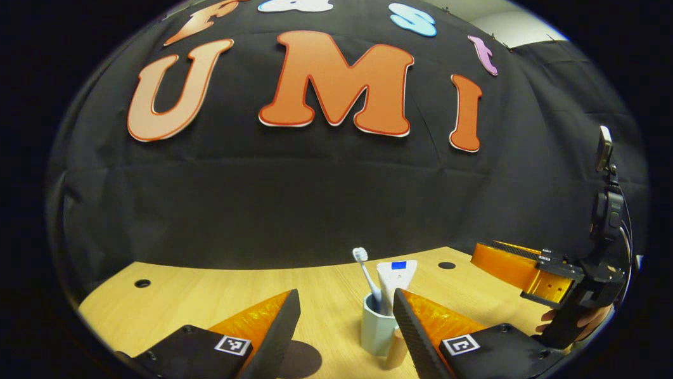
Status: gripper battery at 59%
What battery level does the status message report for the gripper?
The gripper battery is at 59%.

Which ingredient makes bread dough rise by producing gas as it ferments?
Yeast makes bread dough rise by producing gas as it ferments.

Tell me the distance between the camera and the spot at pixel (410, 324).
Maybe 84 mm.

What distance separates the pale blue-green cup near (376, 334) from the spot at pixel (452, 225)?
It comes to 595 mm.

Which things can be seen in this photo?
There is a cup holding a toothbrush and a tube, a table, a dark curtain with colourful letters, and orange-and-black grippers.

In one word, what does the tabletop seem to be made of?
Wood

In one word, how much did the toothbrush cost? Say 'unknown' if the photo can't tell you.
Unknown

